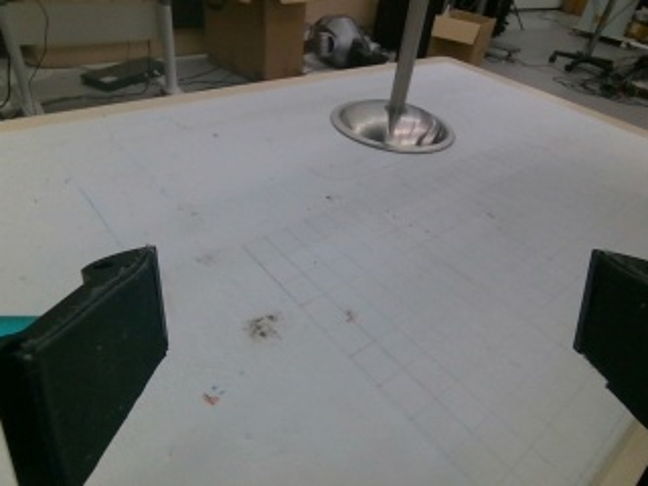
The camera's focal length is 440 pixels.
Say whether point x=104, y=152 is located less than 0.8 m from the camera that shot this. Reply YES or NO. YES
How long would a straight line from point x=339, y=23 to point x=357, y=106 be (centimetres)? approx. 229.0 cm
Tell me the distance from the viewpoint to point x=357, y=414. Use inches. approx. 9.0 in
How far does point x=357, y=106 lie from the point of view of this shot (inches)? approx. 21.7 in
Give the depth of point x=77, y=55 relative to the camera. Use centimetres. approx. 223.1 cm
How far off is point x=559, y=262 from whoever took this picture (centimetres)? approx. 35.3 cm
